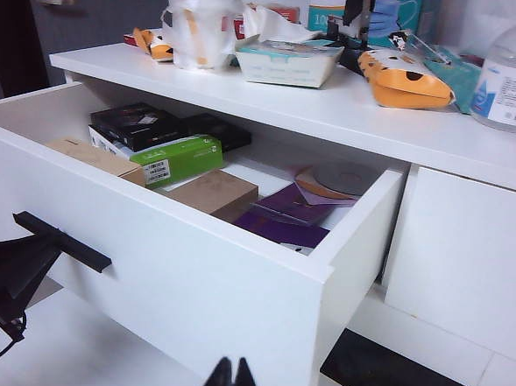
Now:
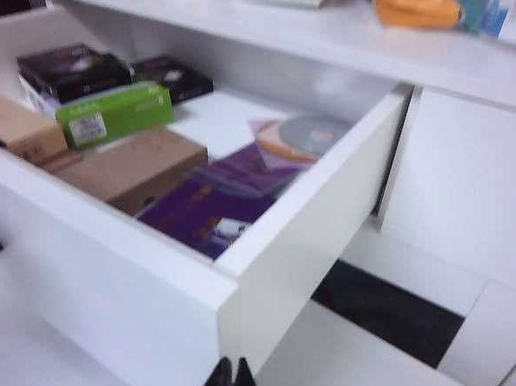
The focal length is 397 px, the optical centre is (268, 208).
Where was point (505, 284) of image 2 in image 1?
[512, 356]
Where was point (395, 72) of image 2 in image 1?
[393, 150]
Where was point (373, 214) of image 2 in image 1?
[377, 281]
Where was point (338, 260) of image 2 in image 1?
[342, 327]
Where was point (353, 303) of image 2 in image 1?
[358, 372]
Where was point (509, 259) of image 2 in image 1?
[514, 330]
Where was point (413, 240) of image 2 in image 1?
[418, 309]
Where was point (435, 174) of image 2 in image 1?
[436, 245]
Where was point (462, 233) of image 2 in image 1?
[466, 303]
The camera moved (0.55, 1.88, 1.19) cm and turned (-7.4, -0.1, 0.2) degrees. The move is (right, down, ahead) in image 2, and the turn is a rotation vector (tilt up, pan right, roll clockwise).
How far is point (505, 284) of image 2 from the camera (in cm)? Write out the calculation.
In image 1: (512, 356)
Lens distortion: small
With the camera's turn undone = (512, 356) rotated by (7.4, 0.1, -0.2) degrees = (504, 299)
Parallax in y = 299 − 284 = 15 px
Pixels from centre = 299 − 208 = 91 px
Depth = (focal length × move down − pixels from centre × move ahead) ÷ parallax = (397 × 1.88 − 91 × 1.19) ÷ 15 = (746.36 − 108.29) ÷ 15 = 638.07 ÷ 15 = 42.5 cm
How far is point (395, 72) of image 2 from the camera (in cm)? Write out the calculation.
In image 1: (393, 150)
Lens distortion: small
With the camera's turn undone = (393, 150) rotated by (7.4, 0.1, -0.2) degrees = (397, 96)
Parallax in y = 96 − 72 = 24 px
Pixels from centre = 96 − 208 = -112 px
Depth = (focal length × move down − pixels from centre × move ahead) ÷ parallax = (397 × 1.88 − (-112) × 1.19) ÷ 24 = (746.36 − (-133.28)) ÷ 24 = 879.64 ÷ 24 = 36.7 cm
